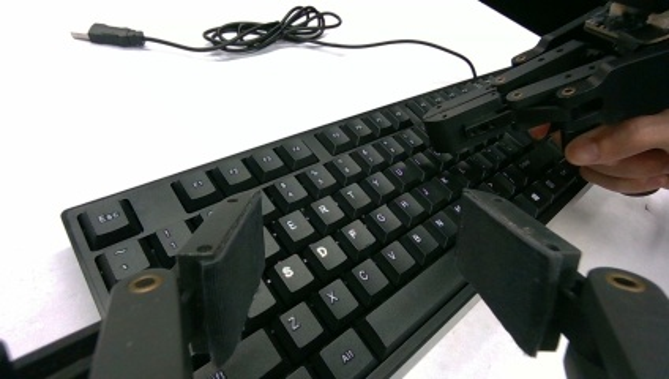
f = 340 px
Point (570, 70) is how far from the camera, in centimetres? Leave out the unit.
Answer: 19
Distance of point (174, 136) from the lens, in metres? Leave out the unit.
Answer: 0.21
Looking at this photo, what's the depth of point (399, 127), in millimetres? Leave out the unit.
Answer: 233
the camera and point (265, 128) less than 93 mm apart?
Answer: No.
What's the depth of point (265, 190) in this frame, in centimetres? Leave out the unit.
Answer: 17
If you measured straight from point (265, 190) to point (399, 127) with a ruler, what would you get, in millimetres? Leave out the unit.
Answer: 109
